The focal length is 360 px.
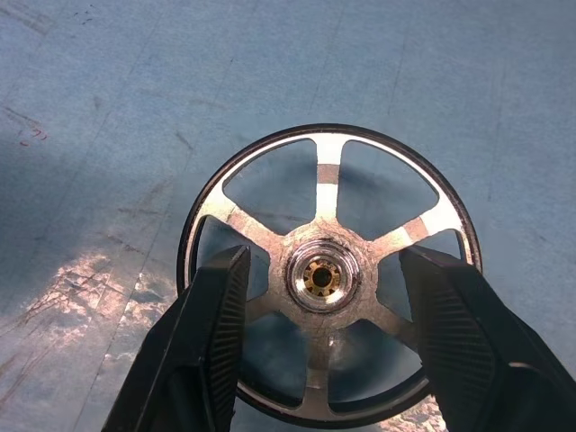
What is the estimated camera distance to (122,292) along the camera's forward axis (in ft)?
0.40

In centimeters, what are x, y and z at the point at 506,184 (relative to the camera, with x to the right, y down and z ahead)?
(8.7, -1.4, 13.9)

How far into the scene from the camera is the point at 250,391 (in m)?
0.10

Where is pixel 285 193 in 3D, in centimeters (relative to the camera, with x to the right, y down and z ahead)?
(0.0, -1.0, 13.1)

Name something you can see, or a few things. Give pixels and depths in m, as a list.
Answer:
- spoked rotor [327, 188]: 0.102 m

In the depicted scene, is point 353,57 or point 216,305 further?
point 353,57

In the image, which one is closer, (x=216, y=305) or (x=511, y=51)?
(x=216, y=305)

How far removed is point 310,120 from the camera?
0.481ft

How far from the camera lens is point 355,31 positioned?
163mm

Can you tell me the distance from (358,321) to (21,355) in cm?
10.9

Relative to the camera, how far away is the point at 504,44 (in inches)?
6.03

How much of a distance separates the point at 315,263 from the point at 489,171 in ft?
0.30

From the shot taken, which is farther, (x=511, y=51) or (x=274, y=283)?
(x=511, y=51)

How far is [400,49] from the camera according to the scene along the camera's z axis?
6.21 inches

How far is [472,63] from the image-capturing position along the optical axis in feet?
0.50

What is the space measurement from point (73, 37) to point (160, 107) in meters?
0.05

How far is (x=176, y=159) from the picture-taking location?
5.43 inches

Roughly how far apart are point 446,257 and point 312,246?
34 millimetres
